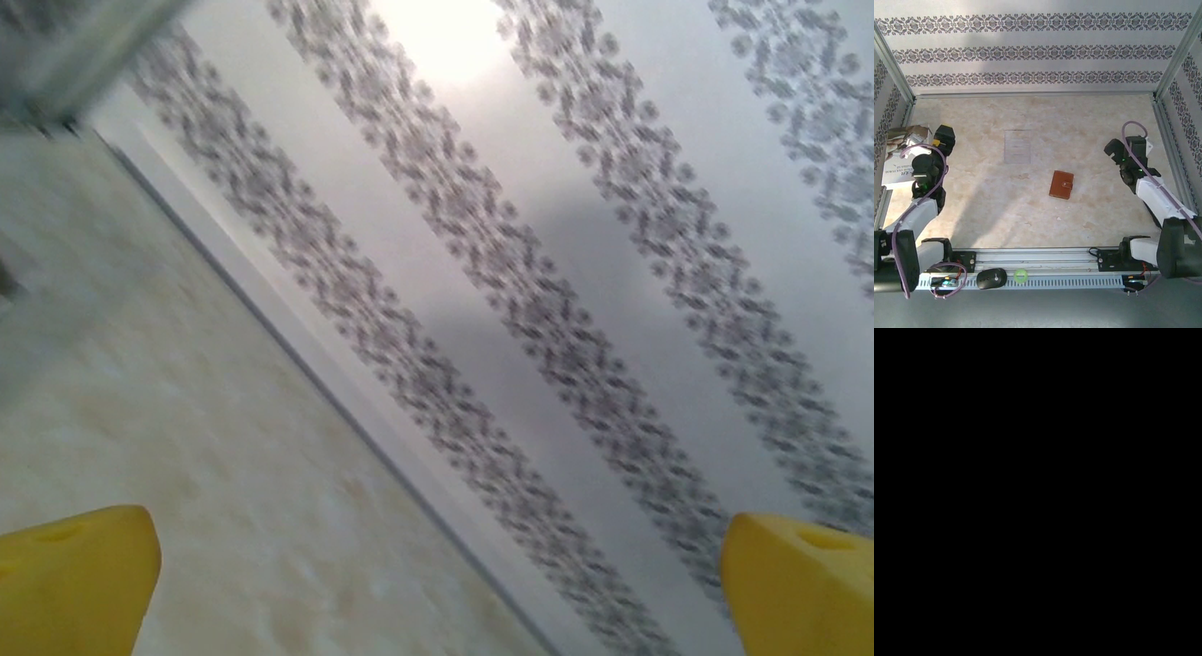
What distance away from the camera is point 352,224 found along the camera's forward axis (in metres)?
0.51

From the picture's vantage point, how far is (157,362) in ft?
1.25

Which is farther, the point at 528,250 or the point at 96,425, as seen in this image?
the point at 528,250

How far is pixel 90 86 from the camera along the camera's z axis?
0.47 metres

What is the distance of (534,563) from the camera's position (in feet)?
2.05

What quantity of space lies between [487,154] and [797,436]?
1.306 ft

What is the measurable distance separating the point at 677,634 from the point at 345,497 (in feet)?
1.46

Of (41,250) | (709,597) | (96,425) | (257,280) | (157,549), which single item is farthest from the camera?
(709,597)

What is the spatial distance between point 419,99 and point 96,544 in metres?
0.44

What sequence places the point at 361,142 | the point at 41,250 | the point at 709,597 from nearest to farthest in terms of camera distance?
the point at 41,250 < the point at 361,142 < the point at 709,597

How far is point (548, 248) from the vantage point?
499 mm

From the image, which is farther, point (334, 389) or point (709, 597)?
point (709, 597)

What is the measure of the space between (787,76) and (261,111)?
41.9 cm

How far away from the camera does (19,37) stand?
0.41 meters

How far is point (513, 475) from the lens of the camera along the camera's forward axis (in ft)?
1.92

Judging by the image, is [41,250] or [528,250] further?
[528,250]

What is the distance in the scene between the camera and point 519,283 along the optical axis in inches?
20.19

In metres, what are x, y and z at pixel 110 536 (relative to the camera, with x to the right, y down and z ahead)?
(-0.048, 0.030, 0.082)

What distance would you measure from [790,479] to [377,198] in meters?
0.48

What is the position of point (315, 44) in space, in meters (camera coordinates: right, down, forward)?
(-0.098, -0.229, 0.456)

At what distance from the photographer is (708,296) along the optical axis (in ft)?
1.64

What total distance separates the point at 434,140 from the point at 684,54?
204 mm

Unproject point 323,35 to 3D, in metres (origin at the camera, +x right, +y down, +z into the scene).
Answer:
(-0.090, -0.234, 0.452)
